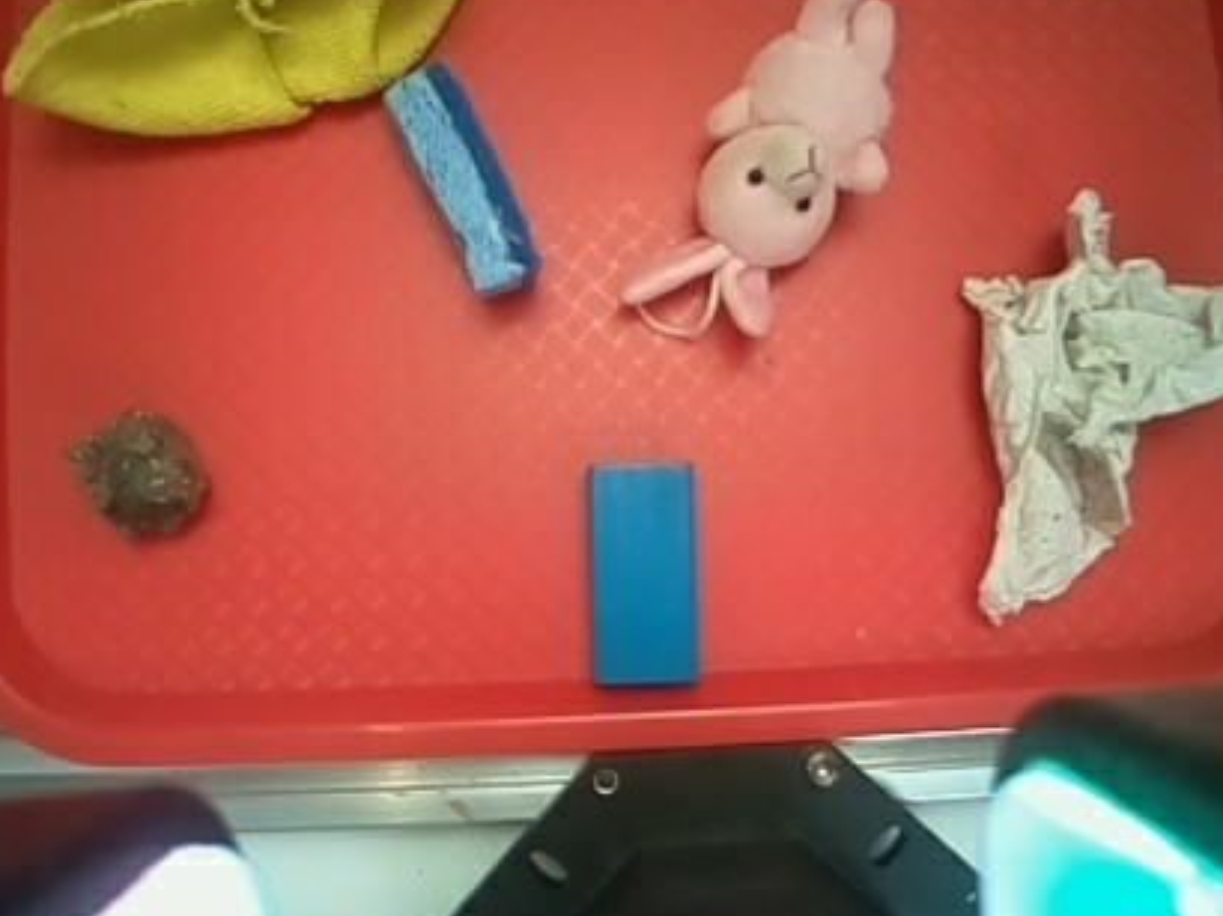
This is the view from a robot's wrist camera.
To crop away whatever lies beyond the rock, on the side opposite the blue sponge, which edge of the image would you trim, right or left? Left
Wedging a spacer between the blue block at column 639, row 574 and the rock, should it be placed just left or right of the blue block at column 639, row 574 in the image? Left
